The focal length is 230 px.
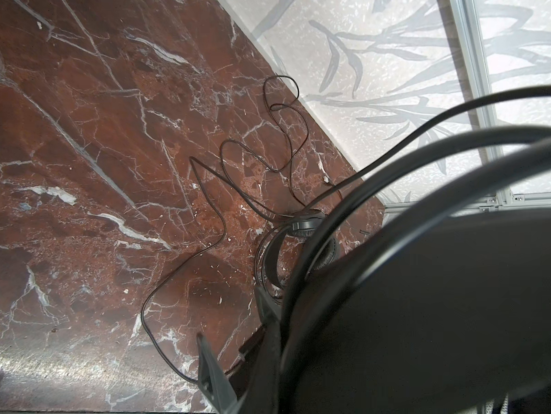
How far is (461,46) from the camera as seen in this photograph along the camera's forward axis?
414 mm

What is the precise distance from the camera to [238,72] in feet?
1.744

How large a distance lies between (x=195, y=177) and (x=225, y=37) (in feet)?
0.998

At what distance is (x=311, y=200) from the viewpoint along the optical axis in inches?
26.20

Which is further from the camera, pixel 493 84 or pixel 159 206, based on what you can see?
pixel 493 84

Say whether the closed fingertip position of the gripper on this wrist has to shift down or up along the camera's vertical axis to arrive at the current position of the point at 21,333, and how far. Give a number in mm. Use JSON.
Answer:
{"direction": "down", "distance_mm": 96}

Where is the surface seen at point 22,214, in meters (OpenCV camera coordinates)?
(-0.321, 0.008, 0.312)

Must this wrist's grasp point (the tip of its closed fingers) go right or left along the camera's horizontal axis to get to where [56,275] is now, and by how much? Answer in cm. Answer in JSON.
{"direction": "left", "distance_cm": 29.8}

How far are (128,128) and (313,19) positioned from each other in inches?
17.19

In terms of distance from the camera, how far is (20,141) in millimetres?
315

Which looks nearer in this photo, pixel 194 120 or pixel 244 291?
pixel 194 120

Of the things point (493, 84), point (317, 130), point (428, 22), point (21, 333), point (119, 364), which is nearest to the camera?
point (21, 333)

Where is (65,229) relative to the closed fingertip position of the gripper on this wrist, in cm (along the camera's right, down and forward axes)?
(-29.5, -2.1, 24.3)

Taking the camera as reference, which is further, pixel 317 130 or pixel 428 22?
pixel 317 130

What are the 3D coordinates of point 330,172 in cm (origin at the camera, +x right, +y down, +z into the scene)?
(18.0, -10.4, 73.6)

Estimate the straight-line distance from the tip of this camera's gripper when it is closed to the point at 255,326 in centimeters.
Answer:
47.9

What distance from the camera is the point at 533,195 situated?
0.671 metres

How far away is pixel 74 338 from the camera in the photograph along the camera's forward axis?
0.337 meters

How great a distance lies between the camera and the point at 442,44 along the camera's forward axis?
45.6cm

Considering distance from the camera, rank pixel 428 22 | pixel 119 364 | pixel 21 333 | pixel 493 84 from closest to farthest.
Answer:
pixel 21 333
pixel 119 364
pixel 428 22
pixel 493 84

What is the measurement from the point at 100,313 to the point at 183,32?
1.572ft

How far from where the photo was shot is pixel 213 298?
467mm

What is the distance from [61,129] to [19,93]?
0.174 feet

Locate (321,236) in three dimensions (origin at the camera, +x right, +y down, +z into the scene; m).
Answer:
(0.017, 0.010, 0.085)

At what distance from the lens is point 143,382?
0.385 m

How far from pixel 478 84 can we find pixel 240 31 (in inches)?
20.89

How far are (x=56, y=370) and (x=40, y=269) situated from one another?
12.7 cm
